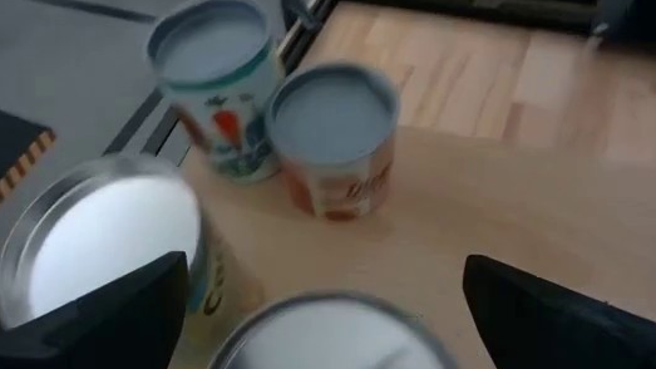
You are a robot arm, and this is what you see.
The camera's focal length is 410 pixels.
From the fingertips, the distance to the can near <334, 108> comes to 11.8 centimeters.
